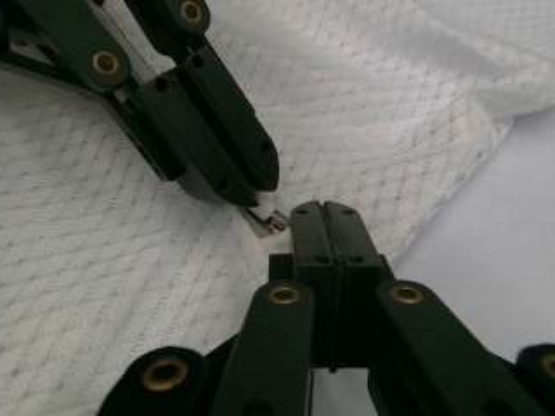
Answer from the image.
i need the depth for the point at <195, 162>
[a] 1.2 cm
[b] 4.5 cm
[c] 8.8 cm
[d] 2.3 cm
c

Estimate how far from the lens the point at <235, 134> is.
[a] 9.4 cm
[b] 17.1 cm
a

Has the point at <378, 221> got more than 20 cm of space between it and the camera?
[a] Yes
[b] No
b

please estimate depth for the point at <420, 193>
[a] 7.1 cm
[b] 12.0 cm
b

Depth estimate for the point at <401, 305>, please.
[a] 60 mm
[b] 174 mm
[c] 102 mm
a

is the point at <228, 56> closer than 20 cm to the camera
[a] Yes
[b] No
a

